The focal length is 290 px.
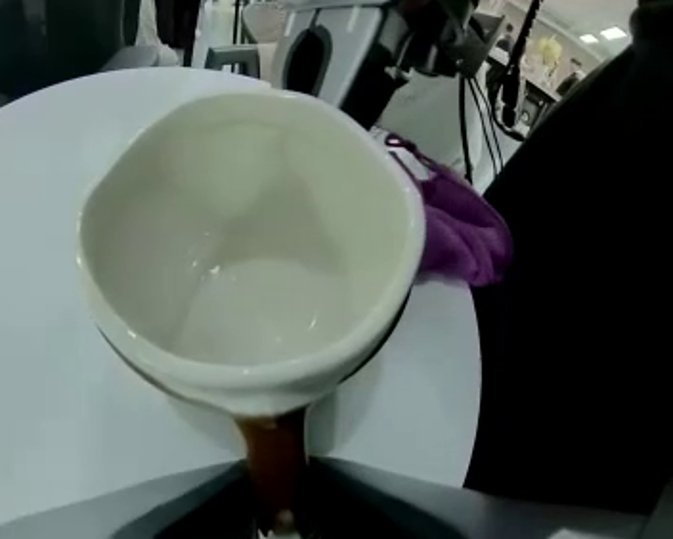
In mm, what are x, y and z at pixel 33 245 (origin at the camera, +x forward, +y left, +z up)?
(120, 182, 24)

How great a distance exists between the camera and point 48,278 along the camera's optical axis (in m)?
0.115

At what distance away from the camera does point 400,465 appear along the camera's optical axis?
129 mm

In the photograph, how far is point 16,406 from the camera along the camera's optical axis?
2.88 inches

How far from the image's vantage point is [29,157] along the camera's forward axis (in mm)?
151

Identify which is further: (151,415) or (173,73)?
(173,73)

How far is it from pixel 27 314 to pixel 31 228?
6.7 centimetres

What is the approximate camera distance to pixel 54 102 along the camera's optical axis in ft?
0.632

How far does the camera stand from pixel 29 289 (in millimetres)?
106

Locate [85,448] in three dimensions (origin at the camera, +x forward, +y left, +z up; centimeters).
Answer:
(8.0, 10.8, -7.6)

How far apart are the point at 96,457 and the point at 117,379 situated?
0.039 metres

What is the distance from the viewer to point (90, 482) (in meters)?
0.073

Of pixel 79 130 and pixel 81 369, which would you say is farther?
pixel 79 130

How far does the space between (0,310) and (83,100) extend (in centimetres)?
23.4

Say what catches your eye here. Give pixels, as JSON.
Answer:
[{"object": "mug", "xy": [241, 249]}]

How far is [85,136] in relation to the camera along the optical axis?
0.593 ft

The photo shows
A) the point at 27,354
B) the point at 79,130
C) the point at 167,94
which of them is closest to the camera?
the point at 27,354
